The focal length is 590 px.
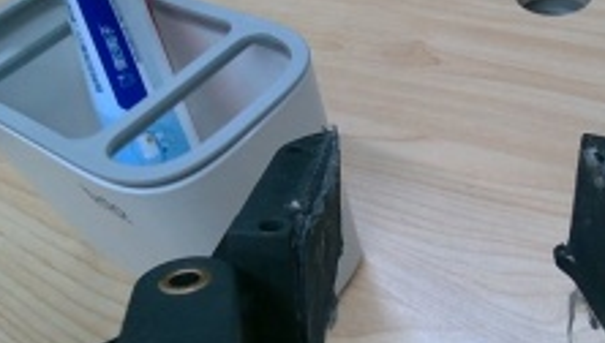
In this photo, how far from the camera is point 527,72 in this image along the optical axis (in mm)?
321

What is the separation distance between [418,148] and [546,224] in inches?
3.13

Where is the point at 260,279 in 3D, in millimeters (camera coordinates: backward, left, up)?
(-77, 5, -13)

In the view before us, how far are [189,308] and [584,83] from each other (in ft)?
0.972

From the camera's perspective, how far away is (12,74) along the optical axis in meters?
0.236

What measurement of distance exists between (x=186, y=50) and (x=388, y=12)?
0.188 metres

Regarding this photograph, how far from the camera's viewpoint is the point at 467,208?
27.0cm

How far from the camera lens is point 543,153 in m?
0.280

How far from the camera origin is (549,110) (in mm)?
298

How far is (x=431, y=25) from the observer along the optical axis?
0.371m

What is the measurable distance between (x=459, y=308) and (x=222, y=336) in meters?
0.194

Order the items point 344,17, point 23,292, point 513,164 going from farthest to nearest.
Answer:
point 344,17 → point 23,292 → point 513,164

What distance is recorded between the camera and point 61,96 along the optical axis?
0.252 metres

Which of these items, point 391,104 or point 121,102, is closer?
point 121,102

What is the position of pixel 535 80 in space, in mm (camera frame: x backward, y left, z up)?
(-315, -130, 51)

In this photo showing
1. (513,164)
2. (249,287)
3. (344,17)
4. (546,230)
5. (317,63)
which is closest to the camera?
(249,287)

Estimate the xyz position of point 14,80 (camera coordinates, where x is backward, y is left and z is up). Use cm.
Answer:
(-23.7, 10.3, 3.4)

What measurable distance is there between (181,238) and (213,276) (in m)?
0.116

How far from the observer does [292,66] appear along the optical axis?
0.614ft

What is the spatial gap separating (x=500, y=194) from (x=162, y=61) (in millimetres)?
158

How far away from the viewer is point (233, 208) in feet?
0.604

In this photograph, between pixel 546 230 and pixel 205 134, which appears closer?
pixel 205 134

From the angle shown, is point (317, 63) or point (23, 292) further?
point (317, 63)
